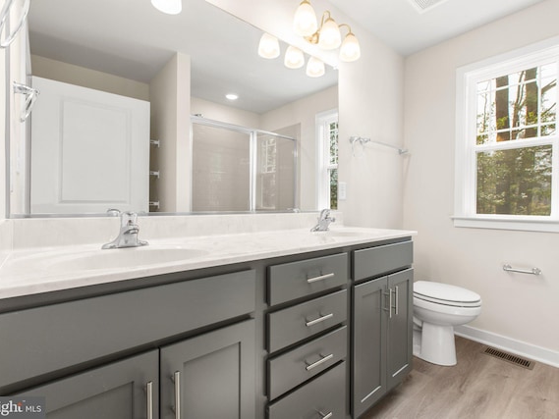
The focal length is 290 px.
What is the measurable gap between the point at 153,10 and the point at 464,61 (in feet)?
7.72

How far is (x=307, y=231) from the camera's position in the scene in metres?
1.85

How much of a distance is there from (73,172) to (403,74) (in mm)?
2796

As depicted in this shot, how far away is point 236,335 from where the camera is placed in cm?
88

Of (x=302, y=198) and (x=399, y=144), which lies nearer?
(x=302, y=198)

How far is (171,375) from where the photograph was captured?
75 cm

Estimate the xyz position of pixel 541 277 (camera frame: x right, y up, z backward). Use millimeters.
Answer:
(1845, -477, -1949)

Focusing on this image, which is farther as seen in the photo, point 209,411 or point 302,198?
point 302,198

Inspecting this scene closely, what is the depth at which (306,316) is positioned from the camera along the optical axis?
1100 mm

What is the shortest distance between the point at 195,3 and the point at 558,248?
8.76 feet

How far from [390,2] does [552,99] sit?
1.34 m

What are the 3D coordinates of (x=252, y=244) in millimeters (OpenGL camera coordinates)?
(-105, -143, -1173)

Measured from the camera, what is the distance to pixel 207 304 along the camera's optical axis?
83 centimetres

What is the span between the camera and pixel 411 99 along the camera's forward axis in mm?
2691

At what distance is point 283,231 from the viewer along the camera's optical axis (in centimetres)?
180

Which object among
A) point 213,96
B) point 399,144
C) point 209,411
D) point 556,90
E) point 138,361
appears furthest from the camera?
point 399,144

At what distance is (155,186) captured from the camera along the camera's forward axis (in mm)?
1318

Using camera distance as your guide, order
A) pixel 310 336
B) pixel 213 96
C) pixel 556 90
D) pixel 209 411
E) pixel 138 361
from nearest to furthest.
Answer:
pixel 138 361
pixel 209 411
pixel 310 336
pixel 213 96
pixel 556 90

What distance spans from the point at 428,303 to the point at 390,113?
1.67 metres

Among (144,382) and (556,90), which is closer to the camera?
(144,382)

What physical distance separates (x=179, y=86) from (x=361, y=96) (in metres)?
1.48

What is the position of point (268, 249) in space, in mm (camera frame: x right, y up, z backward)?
(-36, -142, -1020)

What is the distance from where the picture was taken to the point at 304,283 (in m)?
1.09
